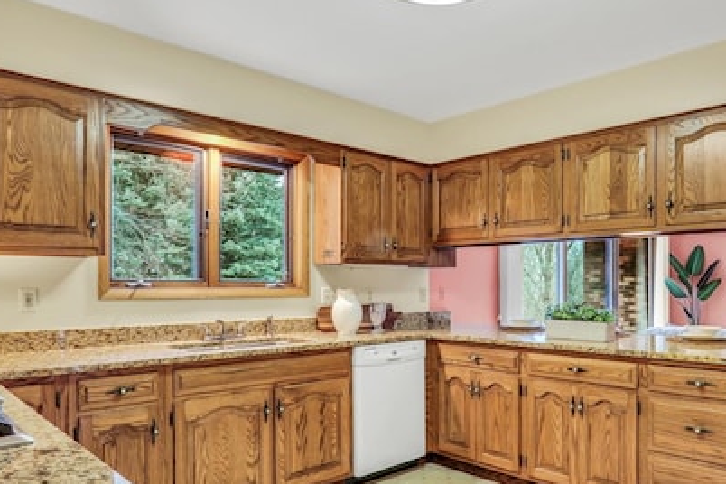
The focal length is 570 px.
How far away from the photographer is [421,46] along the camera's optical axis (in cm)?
296

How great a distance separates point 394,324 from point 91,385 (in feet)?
6.80

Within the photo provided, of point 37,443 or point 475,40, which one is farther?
point 475,40

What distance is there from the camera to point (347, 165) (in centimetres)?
369

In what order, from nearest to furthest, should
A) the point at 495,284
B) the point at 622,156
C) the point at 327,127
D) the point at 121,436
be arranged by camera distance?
the point at 121,436, the point at 622,156, the point at 327,127, the point at 495,284

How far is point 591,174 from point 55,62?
2720mm

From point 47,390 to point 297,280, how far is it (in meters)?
1.66

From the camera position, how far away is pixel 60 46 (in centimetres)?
277

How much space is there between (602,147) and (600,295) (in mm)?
3897

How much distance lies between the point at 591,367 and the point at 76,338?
2522 millimetres

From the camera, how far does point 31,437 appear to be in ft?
4.21

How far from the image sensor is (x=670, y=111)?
2855mm

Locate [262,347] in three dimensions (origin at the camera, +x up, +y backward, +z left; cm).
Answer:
(-55, -299, 50)

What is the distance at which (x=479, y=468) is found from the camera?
3.31m

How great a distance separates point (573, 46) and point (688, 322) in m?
6.15

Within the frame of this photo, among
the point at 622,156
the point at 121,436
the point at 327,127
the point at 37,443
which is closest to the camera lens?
the point at 37,443

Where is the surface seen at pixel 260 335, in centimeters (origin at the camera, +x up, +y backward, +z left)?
(-56, -346, 59)

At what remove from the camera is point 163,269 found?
3.33m

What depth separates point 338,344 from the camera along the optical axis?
3.16 metres

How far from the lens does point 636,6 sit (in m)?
2.41

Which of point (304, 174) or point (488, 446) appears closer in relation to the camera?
point (488, 446)

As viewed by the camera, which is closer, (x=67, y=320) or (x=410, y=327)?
(x=67, y=320)

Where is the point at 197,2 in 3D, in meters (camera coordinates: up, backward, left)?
(1.03, -2.63, 0.70)
